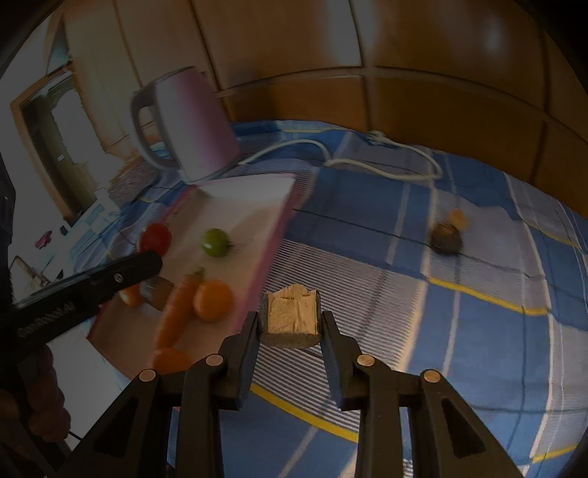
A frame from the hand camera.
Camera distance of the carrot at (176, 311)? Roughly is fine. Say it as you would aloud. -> eighteen centimetres
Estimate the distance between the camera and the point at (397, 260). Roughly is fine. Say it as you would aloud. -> twenty-one centimetres
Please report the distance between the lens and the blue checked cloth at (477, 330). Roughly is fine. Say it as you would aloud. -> fourteen centimetres
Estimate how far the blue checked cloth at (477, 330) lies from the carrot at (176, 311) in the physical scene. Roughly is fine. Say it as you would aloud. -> twenty-seven centimetres
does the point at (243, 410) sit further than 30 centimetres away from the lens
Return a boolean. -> false
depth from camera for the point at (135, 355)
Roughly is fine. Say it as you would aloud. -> eighteen centimetres
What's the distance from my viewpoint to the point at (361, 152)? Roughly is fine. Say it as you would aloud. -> thirty-seven centimetres
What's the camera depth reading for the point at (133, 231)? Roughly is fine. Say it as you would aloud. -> thirty-seven centimetres
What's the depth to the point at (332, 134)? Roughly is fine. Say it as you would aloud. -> forty-one centimetres
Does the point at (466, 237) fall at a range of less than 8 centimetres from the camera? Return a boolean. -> false
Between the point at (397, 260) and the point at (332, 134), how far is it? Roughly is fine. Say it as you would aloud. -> thirty-two centimetres
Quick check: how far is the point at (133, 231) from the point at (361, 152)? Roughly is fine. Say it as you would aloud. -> forty-six centimetres
